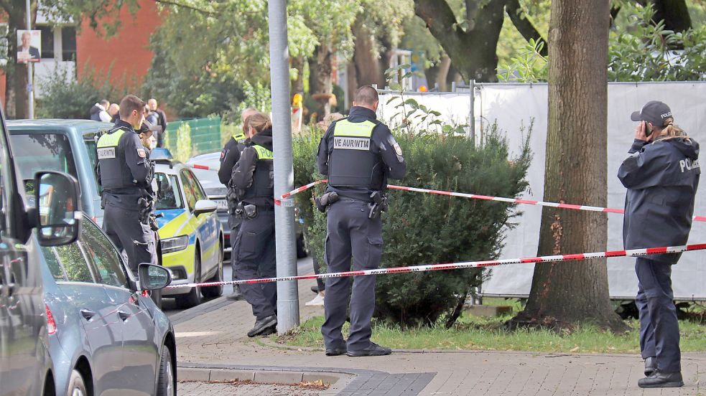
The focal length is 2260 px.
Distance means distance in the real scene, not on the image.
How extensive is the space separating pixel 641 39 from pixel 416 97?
8.72ft

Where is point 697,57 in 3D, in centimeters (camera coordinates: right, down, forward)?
(328, -134, 2159)

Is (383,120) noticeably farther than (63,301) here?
Yes

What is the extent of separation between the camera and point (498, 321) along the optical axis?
20.9 m

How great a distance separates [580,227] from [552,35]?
1.59 meters

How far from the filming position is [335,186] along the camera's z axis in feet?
55.0

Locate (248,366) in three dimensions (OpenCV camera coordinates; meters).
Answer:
(-0.75, 1.20, 16.12)

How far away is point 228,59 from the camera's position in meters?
76.2

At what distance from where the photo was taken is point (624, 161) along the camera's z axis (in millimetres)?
13672

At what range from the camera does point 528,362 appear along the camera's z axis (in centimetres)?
1599

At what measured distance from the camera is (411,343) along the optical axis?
58.2 feet

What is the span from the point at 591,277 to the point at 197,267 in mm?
6888

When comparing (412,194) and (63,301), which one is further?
(412,194)

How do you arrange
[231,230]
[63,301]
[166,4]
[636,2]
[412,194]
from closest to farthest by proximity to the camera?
[63,301] → [412,194] → [231,230] → [636,2] → [166,4]

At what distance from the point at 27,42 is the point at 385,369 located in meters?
43.8

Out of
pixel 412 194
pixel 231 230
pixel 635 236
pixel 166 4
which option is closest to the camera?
pixel 635 236

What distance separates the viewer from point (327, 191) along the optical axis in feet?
55.4

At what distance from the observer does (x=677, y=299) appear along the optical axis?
21.1 m

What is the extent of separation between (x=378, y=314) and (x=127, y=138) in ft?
8.70

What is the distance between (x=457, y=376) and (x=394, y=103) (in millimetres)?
7883

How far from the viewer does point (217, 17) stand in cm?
7006

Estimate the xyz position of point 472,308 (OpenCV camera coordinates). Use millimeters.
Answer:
(1186, 1097, 22516)
